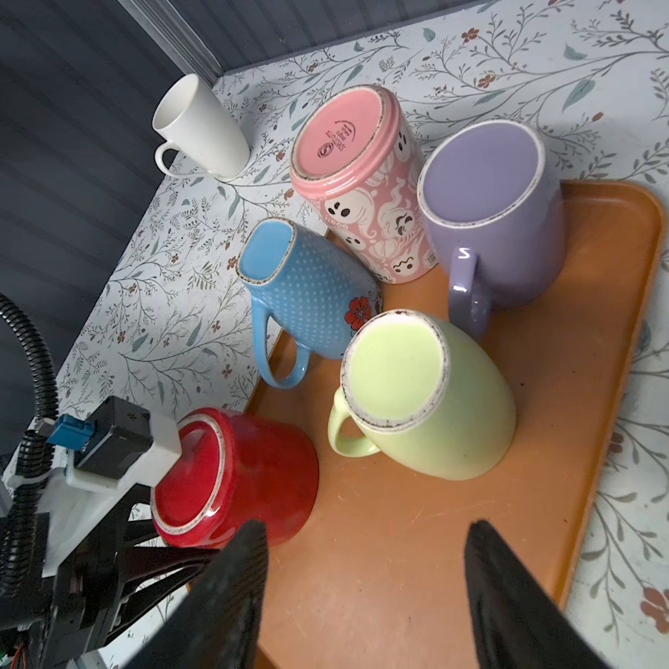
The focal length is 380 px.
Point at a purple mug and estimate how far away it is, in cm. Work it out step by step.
Location: (491, 205)
Edge pixels: (431, 243), (562, 208)
Span in the image = sqrt((562 - 431)^2 + (243 - 208)^2) = 136 px
Physical span: about 7.8 cm
Distance = focal length * physical span / span in the image = 380 * 7.8 / 136 = 21.8 cm
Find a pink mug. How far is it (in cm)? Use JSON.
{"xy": [358, 159], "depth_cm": 22.4}
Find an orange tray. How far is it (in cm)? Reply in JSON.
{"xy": [365, 602], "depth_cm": 24.4}
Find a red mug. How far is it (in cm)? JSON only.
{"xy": [242, 475], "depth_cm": 23.2}
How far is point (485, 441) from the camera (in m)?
0.202
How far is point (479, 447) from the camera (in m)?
0.201
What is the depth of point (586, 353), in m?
0.234
